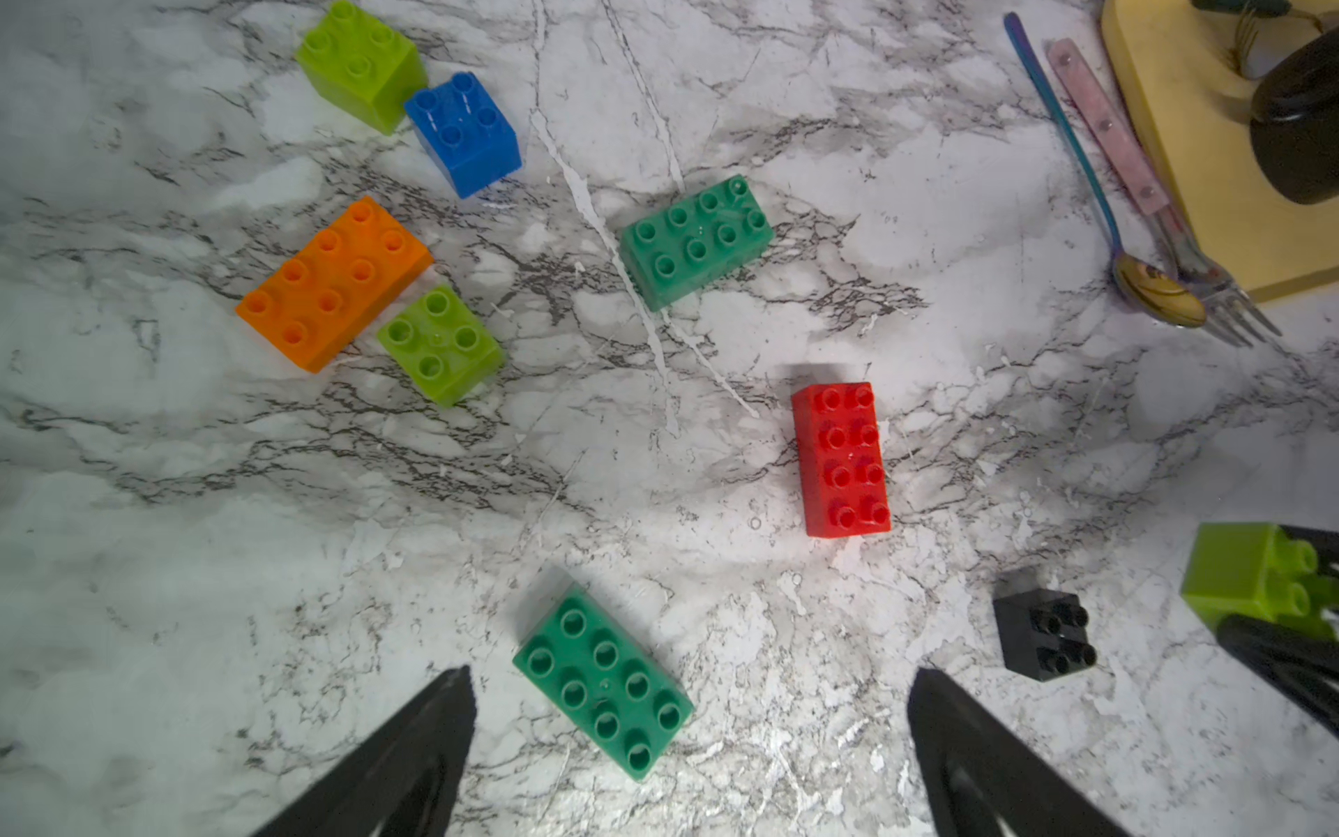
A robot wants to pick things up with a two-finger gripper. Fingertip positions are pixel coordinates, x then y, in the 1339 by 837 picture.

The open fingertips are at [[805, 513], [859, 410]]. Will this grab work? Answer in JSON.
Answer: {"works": false, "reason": "too_narrow"}

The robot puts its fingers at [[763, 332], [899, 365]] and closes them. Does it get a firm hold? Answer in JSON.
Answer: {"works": false, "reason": "misses"}

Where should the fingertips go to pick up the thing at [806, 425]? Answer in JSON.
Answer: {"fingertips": [[779, 465], [884, 455]]}

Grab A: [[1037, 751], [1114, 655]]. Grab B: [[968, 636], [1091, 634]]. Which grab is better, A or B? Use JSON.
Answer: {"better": "B", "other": "misses"}

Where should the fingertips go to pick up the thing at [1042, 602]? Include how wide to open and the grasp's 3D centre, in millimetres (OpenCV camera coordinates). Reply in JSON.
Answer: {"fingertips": [[1023, 701], [1038, 562]], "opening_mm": 61, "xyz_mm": [167, 92, 226]}

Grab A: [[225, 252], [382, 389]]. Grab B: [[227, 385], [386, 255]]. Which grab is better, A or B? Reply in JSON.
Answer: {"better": "A", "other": "finger_hits_object"}

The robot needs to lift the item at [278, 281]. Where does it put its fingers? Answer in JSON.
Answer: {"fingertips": [[274, 382], [404, 198]]}

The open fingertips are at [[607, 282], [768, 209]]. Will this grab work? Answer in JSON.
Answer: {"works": true}

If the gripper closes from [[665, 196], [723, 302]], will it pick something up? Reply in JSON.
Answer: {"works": true}

